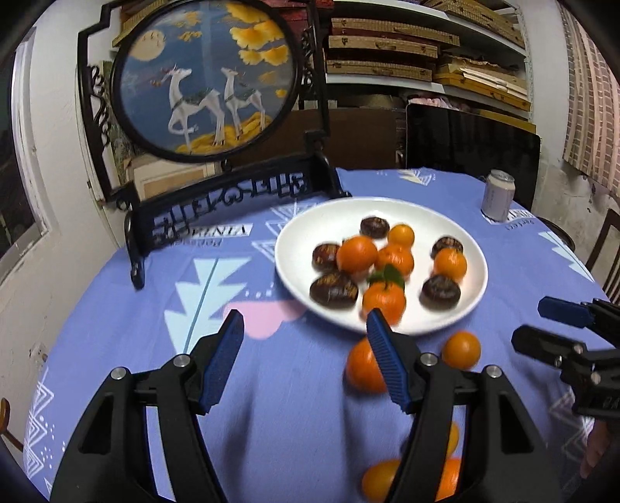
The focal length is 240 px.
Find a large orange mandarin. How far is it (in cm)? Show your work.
Location: (356, 255)
Edges: (336, 259), (376, 249)
Apparent size = sqrt((376 - 336)**2 + (259 - 249)**2) = 41 px
Physical size ~ 4.2 cm
Depth = focal length * physical size / apparent size = 240 * 4.2 / 41 = 24.6 cm
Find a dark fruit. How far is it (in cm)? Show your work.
Location: (334, 290)
Edges: (309, 290), (358, 290)
Apparent size = 358 - 309 = 49 px
Physical size ~ 4.6 cm
Depth = focal length * physical size / apparent size = 240 * 4.6 / 49 = 22.5 cm
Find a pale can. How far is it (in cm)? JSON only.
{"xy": [500, 184], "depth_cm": 32.0}
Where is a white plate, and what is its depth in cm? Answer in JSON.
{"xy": [332, 221], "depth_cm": 35.0}
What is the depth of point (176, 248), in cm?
34.7
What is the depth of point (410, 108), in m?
0.840
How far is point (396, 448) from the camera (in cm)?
12.0
